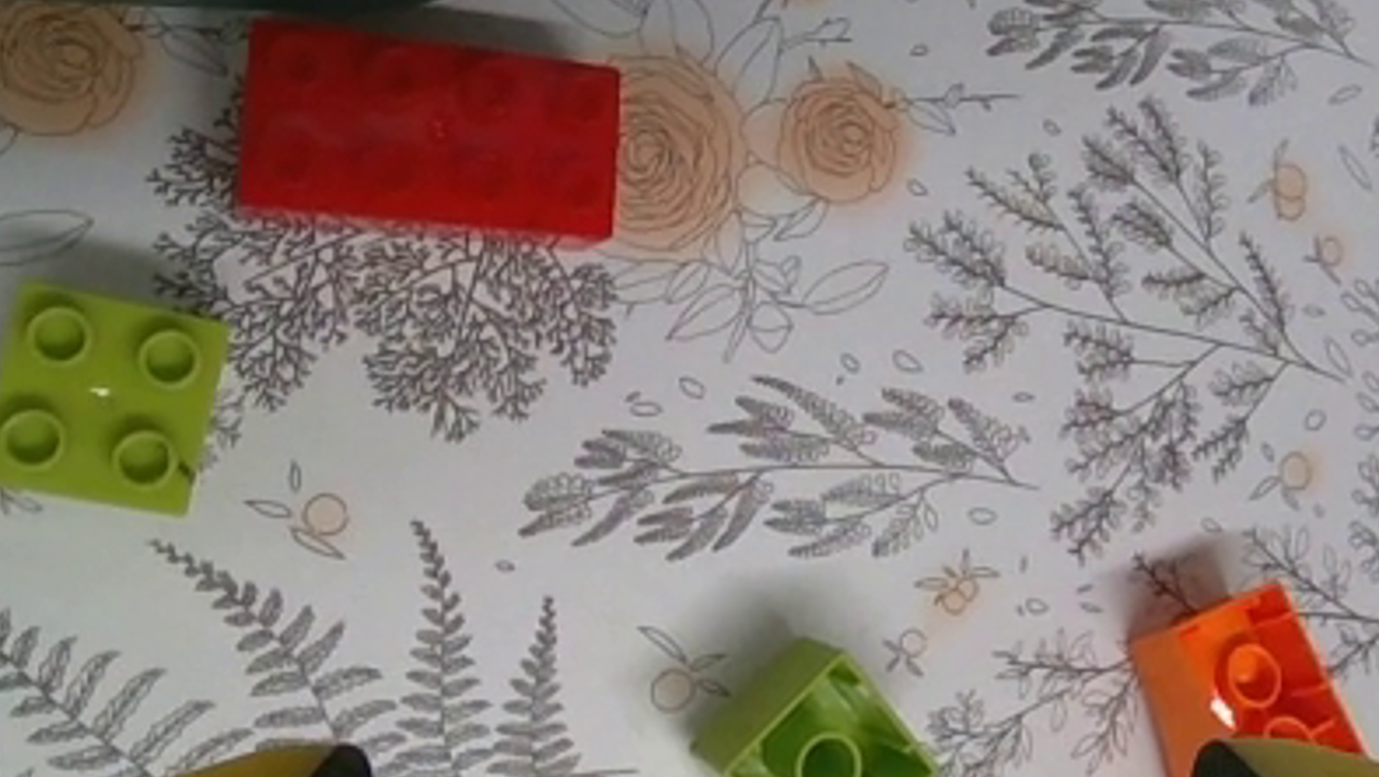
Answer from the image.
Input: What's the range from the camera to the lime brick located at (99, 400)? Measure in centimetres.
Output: Roughly 21.0 centimetres.
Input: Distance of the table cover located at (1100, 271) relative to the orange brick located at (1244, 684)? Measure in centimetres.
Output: 9.4 centimetres or so.
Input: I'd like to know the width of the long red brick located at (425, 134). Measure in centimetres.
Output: Maybe 3.2 centimetres.
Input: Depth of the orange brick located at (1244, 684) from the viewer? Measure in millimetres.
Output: I'd estimate 291 millimetres.
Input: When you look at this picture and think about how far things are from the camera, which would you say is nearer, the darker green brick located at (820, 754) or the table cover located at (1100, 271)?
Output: The nearer one is the darker green brick.
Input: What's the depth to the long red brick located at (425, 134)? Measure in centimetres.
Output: 23.1 centimetres from the camera.
